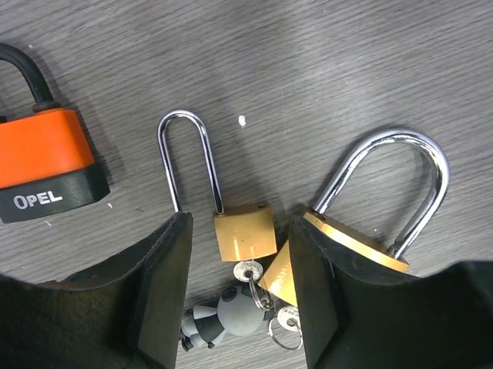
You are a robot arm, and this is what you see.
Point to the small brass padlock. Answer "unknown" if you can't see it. (243, 234)
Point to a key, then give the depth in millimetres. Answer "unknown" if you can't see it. (247, 271), 165 mm
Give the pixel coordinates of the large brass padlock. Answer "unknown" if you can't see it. (351, 234)
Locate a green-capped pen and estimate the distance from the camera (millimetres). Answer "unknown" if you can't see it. unknown
